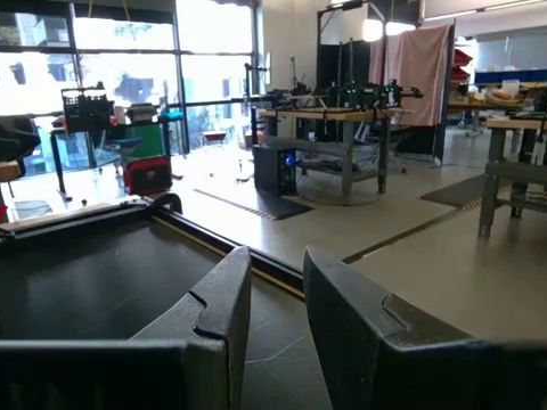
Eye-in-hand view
Point (524, 50) vs point (116, 148): is the first one farther from the camera?
1: Yes
2: No

1

distance from camera to point (255, 35)?
1: 10.75 m
2: 5.42 m
3: 2.73 m

2

Check if point (508, 229) is closer to camera than point (349, 100).
1: Yes
2: No

1

In this picture, how far from the camera is point (124, 268)?
1: 0.36 m
2: 0.55 m
3: 0.85 m

2

Let me know the depth of point (238, 27).
1: 5.36 m
2: 2.16 m
3: 3.41 m
4: 1.37 m

1

How far are point (116, 148) and point (255, 35) from each other?
1: 2.77 m
2: 8.22 m
3: 4.77 m

1

Judging from the image, how far is point (508, 229) from point (238, 27)?
1: 1.04 m
2: 0.51 m
3: 4.37 m
4: 2.13 m

3

